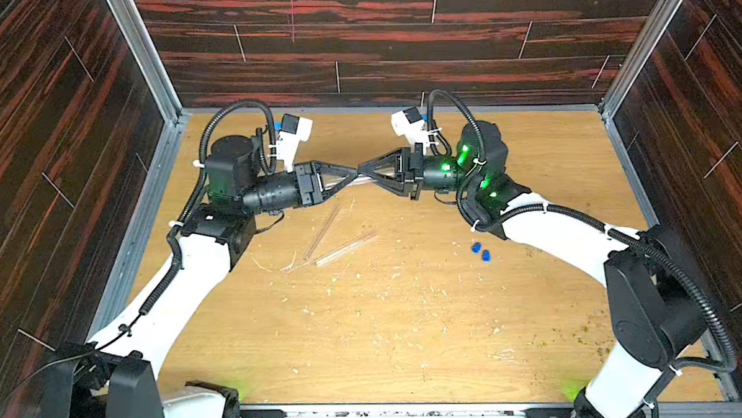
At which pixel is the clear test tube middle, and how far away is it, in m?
(334, 215), 1.010 m
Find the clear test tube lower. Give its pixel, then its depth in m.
(369, 238), 0.978 m
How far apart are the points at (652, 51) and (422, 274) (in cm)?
75.5
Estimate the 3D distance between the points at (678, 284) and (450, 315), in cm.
44.7
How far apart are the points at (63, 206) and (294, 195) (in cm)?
47.8
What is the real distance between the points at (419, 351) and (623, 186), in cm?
63.5
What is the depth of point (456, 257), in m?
0.952
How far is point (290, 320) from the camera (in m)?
0.875
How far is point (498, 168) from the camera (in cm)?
66.3
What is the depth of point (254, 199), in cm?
65.7
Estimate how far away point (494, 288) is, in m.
0.908
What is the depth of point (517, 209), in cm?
62.8
